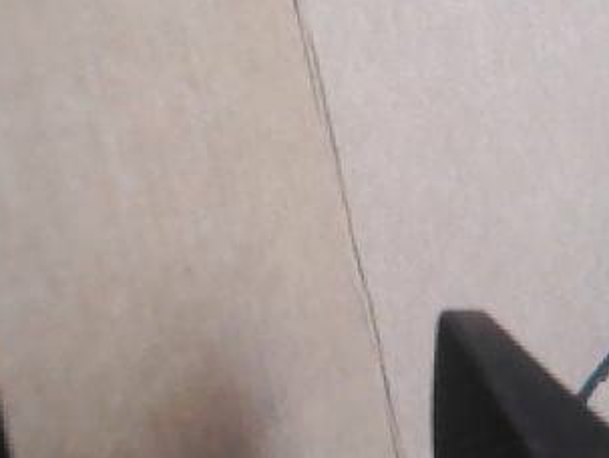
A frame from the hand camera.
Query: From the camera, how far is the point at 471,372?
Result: about 10.3 cm
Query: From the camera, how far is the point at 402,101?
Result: about 18.3 cm
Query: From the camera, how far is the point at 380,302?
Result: about 17.6 cm
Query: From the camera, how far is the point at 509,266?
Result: about 21.9 cm
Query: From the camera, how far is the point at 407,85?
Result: about 18.4 cm
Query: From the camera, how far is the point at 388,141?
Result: about 17.9 cm
